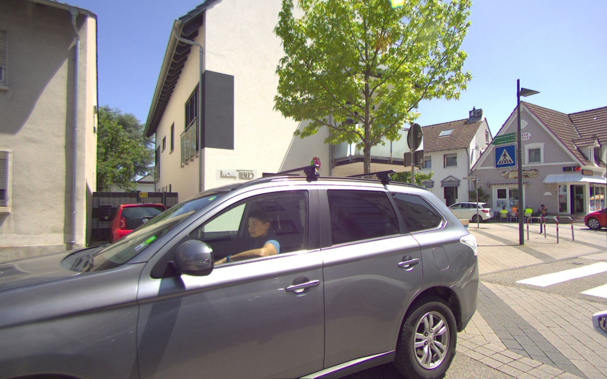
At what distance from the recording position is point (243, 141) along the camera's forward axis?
33.1 ft

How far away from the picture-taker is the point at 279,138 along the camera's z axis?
35.2 ft

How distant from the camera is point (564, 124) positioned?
2636cm

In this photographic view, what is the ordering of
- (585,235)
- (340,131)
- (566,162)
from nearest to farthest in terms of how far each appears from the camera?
(340,131) → (585,235) → (566,162)

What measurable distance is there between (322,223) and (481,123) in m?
34.2

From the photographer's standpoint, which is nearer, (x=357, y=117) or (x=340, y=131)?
(x=357, y=117)

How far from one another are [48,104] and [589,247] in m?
15.7

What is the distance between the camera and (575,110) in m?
28.2

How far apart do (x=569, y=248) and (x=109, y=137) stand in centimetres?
2951

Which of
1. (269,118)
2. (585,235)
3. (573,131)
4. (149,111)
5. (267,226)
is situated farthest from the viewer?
(573,131)

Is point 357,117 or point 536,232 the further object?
point 536,232

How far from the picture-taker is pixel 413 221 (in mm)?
2815

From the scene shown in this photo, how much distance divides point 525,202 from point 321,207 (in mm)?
26407

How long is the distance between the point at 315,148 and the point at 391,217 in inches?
294

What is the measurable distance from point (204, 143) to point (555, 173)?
26060 mm

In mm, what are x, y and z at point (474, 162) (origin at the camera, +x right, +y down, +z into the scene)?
(14856, -2468, 27461)

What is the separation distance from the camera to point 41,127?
753 cm

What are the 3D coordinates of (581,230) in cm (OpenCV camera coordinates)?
(1267, 171, 1429)

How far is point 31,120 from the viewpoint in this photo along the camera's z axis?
24.3 feet

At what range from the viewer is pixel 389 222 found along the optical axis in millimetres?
4373

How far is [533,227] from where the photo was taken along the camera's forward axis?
1561 cm

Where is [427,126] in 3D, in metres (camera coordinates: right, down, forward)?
(13.41, -6.89, 34.19)

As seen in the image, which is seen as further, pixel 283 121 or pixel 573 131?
pixel 573 131
